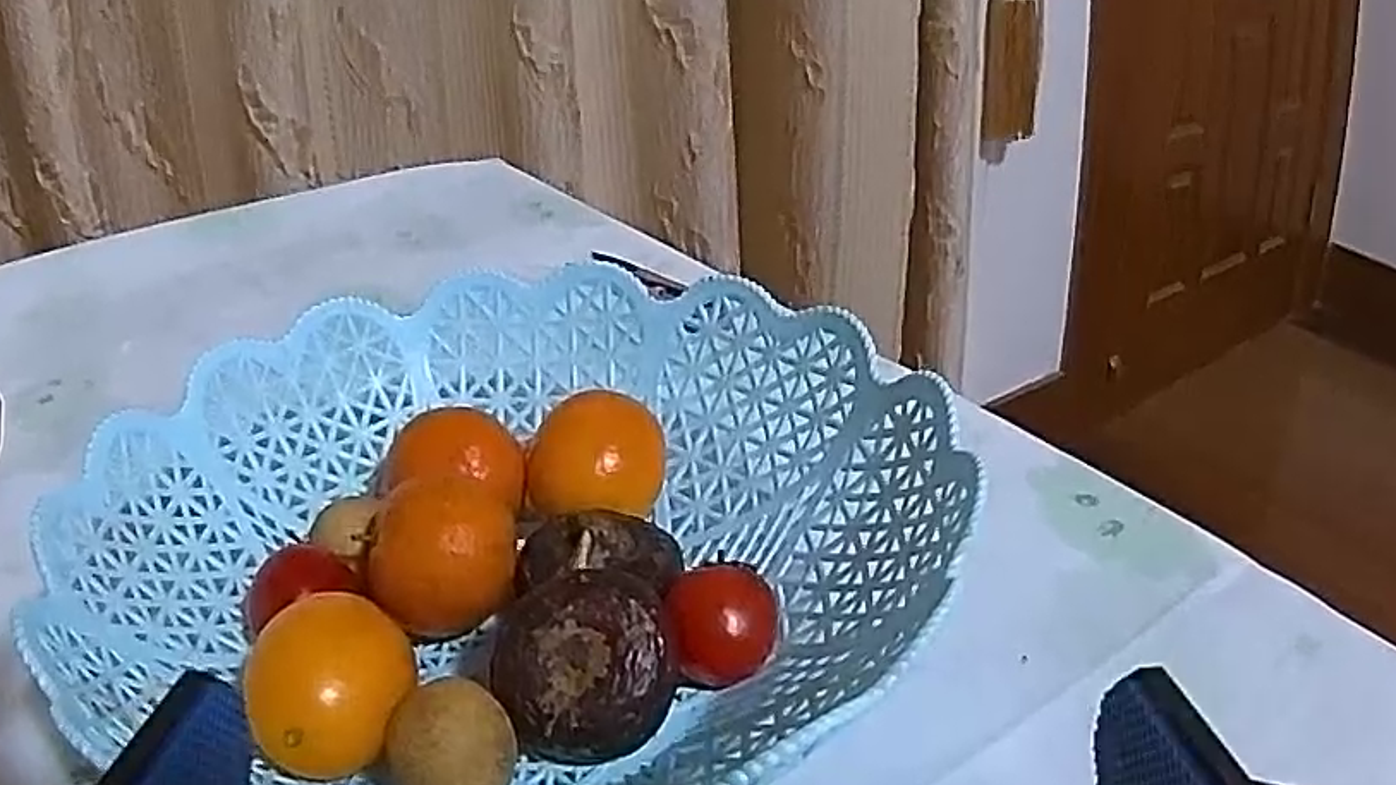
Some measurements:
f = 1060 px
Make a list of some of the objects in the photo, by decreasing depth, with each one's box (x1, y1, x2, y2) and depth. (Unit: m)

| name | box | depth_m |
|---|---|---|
| orange fruit | [525, 390, 666, 517] | 0.281 |
| orange fruit | [379, 405, 525, 510] | 0.279 |
| red tomato | [244, 545, 361, 641] | 0.244 |
| orange fruit | [362, 476, 517, 639] | 0.238 |
| red tomato | [665, 563, 778, 687] | 0.231 |
| orange fruit | [239, 593, 416, 780] | 0.202 |

